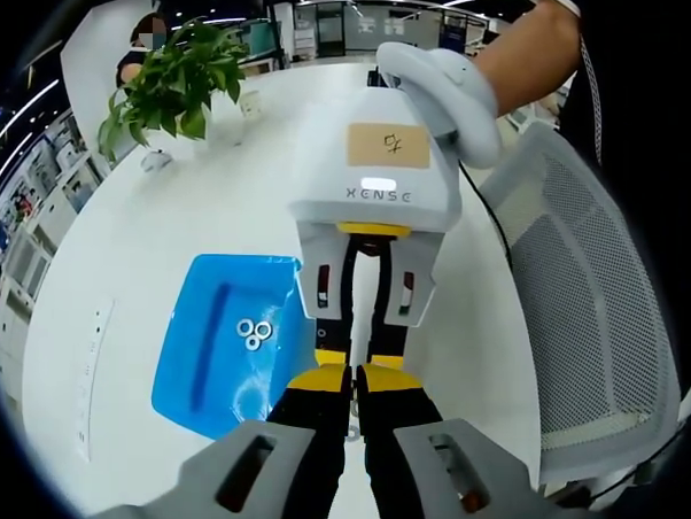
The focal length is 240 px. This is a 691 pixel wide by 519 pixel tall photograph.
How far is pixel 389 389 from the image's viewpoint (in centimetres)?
8.1

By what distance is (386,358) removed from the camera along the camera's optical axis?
0.481 feet

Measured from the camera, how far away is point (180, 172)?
0.442 m

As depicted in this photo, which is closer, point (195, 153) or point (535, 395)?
point (535, 395)

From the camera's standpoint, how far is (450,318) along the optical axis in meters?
0.227

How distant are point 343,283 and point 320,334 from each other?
0.037 m

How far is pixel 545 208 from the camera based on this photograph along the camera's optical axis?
0.244 m

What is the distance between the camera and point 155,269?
0.926 ft

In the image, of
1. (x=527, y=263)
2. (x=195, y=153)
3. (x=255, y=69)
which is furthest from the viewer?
(x=255, y=69)

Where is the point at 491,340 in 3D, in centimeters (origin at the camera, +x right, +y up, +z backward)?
(14.9, -8.4, -20.7)

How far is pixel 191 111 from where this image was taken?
0.348m

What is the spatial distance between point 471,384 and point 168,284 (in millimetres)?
379

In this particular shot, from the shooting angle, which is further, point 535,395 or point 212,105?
point 212,105

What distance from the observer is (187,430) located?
0.528ft

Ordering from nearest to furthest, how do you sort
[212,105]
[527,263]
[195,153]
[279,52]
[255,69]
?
[527,263], [195,153], [212,105], [279,52], [255,69]

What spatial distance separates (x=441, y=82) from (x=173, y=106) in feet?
1.728

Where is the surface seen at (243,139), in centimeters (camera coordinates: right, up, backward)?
(-24.7, 28.7, -49.8)

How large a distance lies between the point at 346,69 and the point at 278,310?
4.380 feet

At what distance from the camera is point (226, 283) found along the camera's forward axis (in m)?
0.253

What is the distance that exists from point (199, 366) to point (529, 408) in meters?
0.340

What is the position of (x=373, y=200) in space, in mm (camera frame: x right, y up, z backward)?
(8, 17, -70)

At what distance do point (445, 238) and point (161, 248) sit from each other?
42.3 centimetres

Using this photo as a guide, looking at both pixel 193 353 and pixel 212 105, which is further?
pixel 212 105
